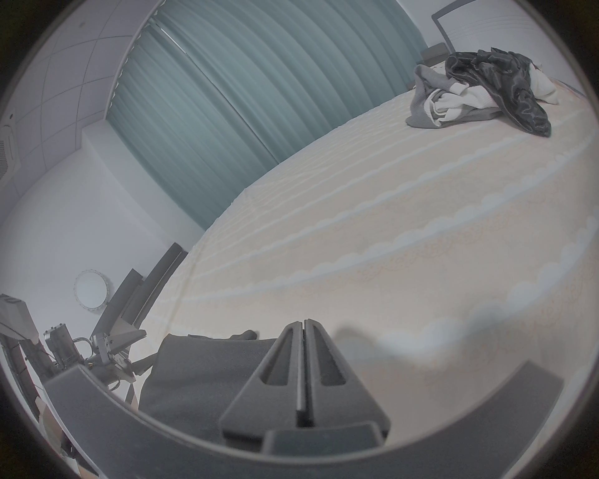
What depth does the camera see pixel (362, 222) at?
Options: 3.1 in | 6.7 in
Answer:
6.7 in
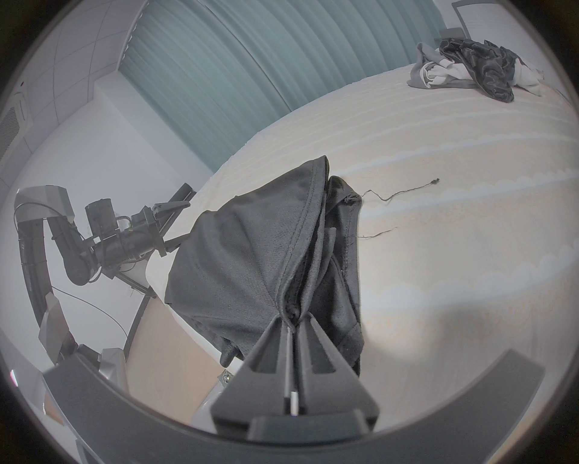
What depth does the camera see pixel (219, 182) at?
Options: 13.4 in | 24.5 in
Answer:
24.5 in
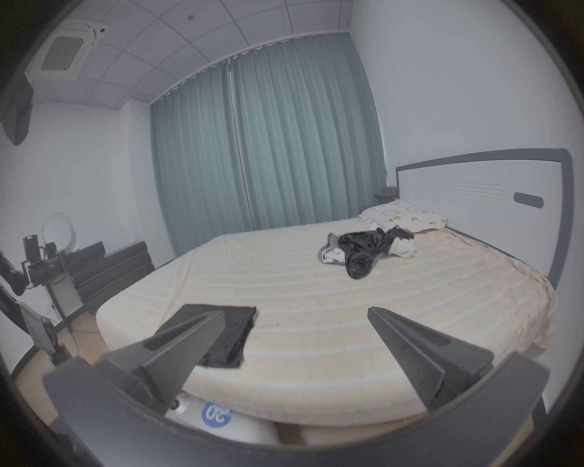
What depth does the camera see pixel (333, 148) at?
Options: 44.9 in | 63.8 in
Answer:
63.8 in
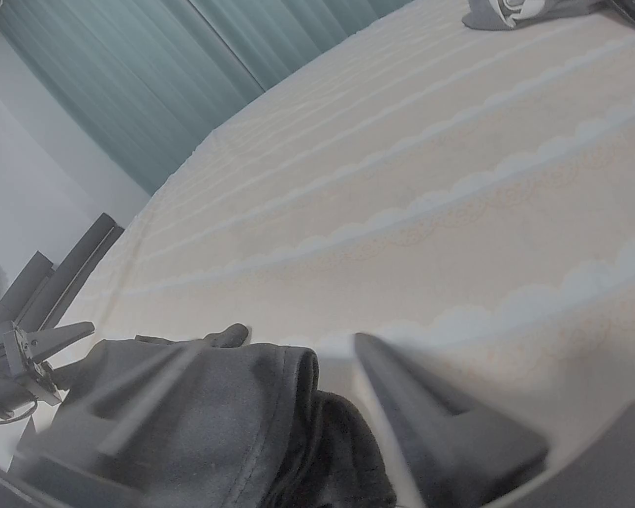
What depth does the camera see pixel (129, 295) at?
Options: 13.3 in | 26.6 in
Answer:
13.3 in
